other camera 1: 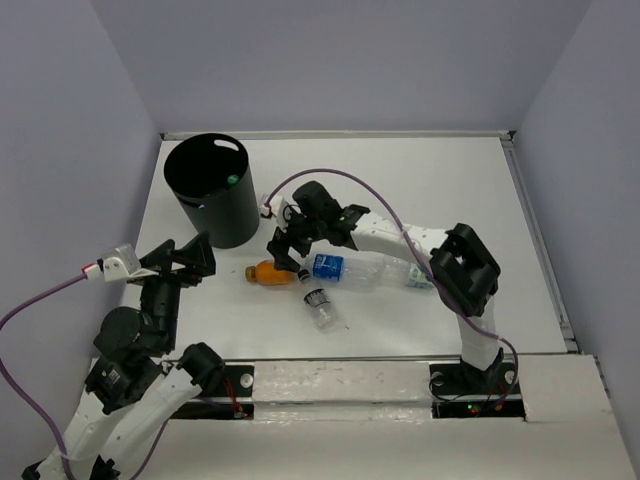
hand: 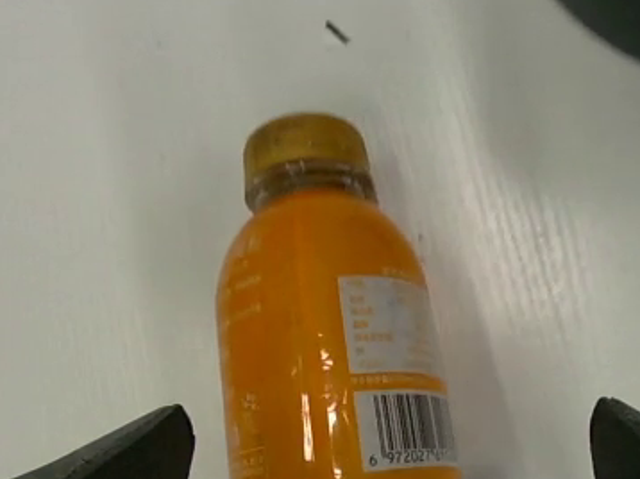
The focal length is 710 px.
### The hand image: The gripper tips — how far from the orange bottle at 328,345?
36 mm

